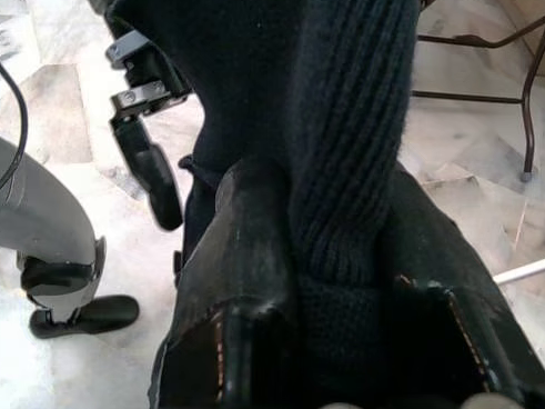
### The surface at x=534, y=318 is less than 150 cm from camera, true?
Yes.

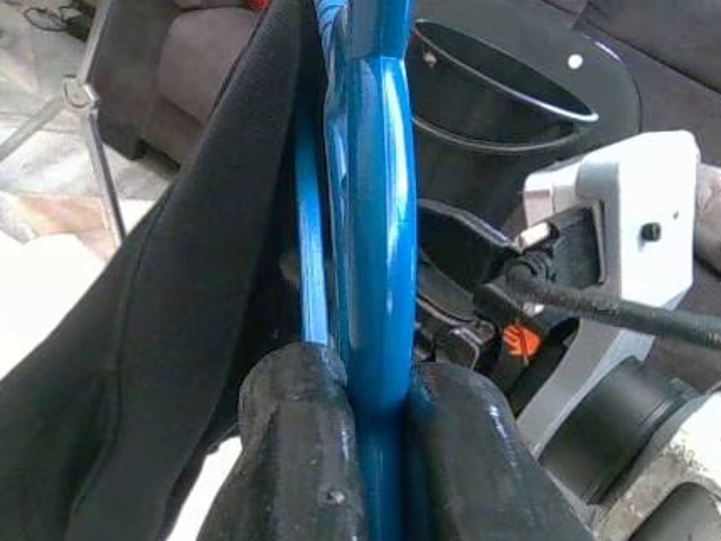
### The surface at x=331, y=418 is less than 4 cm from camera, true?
No.

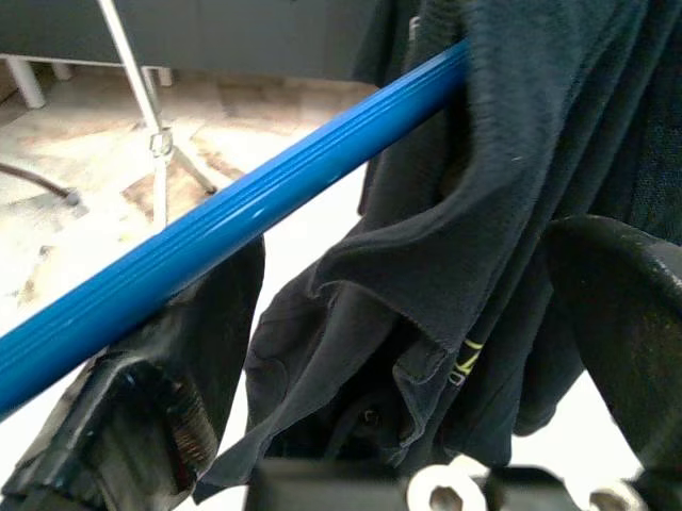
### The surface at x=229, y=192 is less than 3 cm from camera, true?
No.

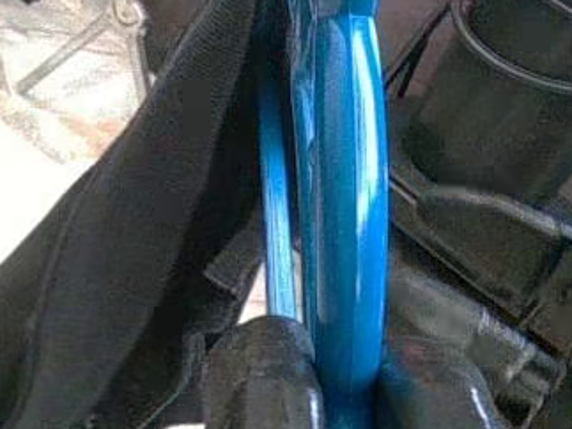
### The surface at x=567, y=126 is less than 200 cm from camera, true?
Yes.

